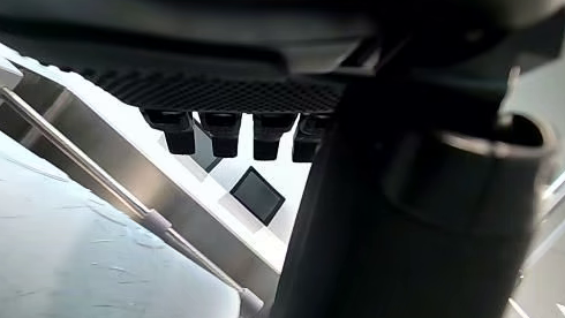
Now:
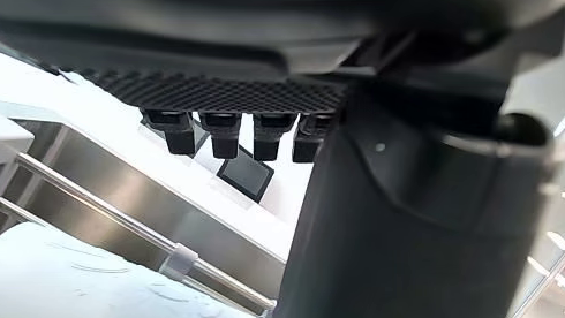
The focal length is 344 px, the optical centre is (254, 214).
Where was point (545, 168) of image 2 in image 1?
on the gripper
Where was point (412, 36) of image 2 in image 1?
on the gripper
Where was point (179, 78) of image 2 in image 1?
on the gripper
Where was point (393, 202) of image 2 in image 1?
on the gripper
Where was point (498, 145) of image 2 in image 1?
on the gripper
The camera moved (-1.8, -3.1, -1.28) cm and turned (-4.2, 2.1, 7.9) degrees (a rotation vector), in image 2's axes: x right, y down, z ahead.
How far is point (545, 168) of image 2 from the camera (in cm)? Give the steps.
In image 1: it moves with the camera, so can't triangulate
Depth by eye ≈ 4.4 cm
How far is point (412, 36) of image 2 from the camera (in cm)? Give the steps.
In image 1: it moves with the camera, so can't triangulate
Depth by eye ≈ 4.5 cm
